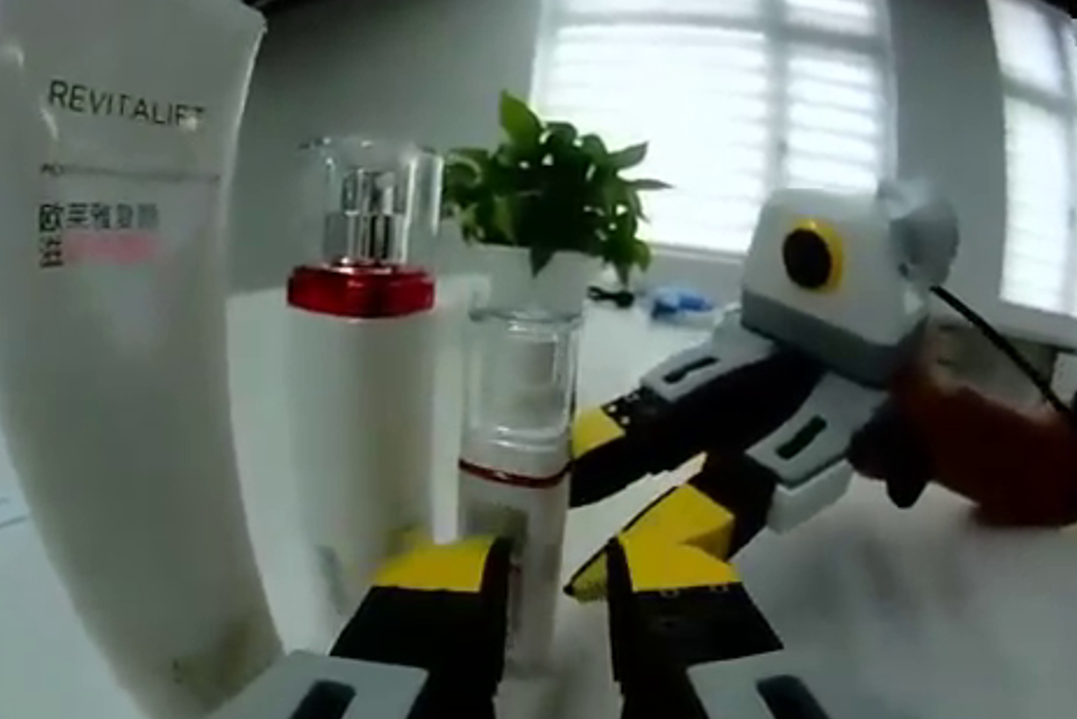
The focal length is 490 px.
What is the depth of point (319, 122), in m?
2.717
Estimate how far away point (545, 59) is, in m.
2.283
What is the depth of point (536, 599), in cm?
12.8
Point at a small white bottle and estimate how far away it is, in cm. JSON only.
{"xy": [522, 352], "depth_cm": 11.8}
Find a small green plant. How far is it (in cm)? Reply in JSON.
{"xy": [550, 191], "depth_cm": 72.9}
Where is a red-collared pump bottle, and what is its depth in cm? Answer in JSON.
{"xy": [364, 319], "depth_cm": 12.3}
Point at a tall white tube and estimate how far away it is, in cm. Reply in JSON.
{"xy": [157, 73], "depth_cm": 5.3}
